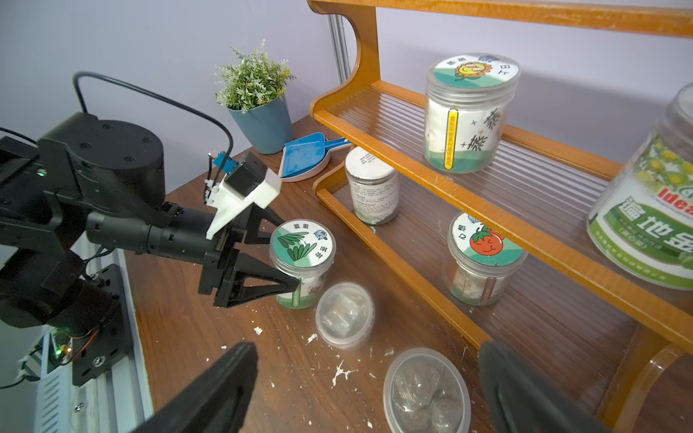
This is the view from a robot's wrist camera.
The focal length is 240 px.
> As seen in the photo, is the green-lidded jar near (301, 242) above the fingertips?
Yes.
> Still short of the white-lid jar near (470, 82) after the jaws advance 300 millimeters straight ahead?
No.
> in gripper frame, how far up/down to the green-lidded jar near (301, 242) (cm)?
down: 8.5
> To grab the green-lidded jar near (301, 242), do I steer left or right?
left
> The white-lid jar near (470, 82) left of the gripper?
No.
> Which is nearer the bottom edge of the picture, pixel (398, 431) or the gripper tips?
Pixel (398, 431).
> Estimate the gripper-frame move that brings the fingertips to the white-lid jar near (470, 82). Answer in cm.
right: 10.5, up: 9.1 and forward: 18.6
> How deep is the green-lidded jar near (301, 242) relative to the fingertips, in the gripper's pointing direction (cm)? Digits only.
21.0
